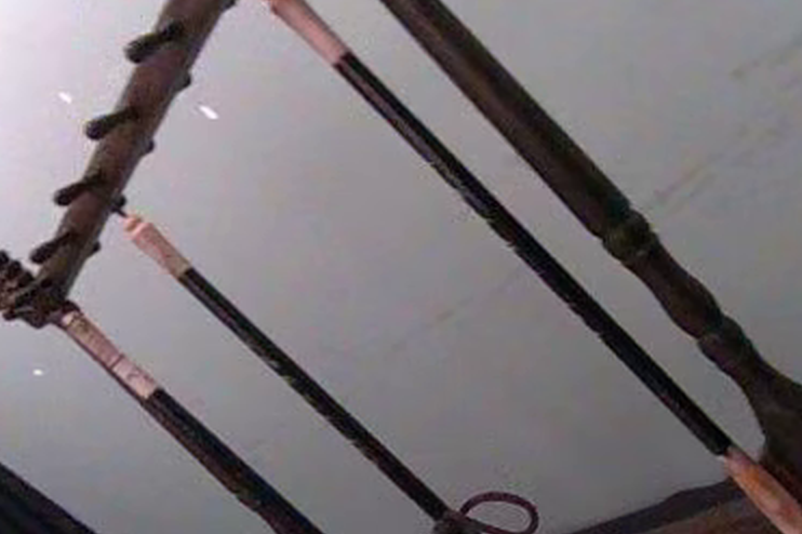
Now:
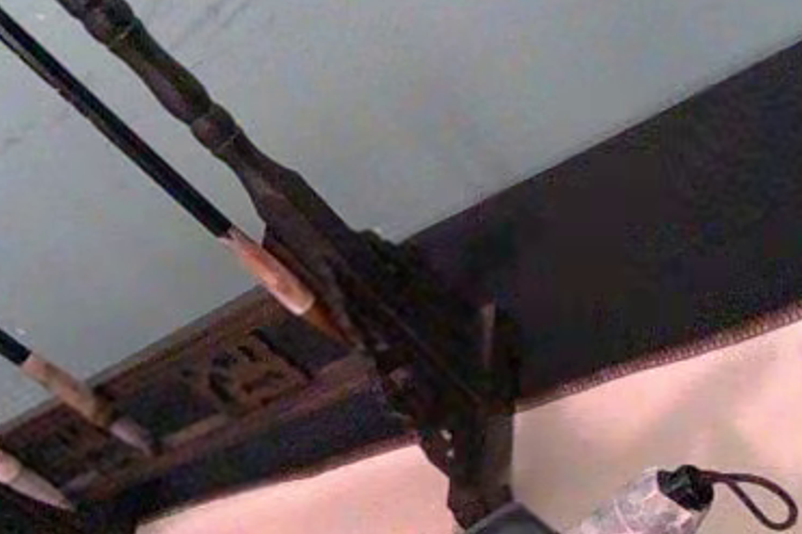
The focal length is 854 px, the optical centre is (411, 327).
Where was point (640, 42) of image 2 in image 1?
out of view
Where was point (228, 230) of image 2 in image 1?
[727, 448]
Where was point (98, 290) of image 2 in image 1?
[508, 457]
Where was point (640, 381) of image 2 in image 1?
out of view
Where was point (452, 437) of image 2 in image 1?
out of view
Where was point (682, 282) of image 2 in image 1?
out of view
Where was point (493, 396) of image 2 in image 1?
out of view
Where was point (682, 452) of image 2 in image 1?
out of view
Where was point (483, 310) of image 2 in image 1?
out of view
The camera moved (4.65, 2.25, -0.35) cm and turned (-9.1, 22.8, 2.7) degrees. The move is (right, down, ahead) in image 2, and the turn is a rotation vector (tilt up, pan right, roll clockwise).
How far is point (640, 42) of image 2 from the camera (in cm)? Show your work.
Match in image 1: out of view, so can't triangulate
Depth by eye: about 38.7 cm
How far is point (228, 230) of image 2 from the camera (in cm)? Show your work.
Match in image 1: (727, 448)
Lens distortion: small
With the camera's turn undone = (727, 448) rotated by (9.1, -22.8, -2.7) degrees = (374, 300)
Disparity in x = 374 - 228 = 146 px
Pixels from centre = 374 - 411 = -37 px
Depth = (focal length * move right - pixels from centre * move ahead) / disparity = (854 * 4.65 - (-37) * (-0.35)) / 146 = (3971.1 - 12.95) / 146 = 3958.15 / 146 = 27.1 cm
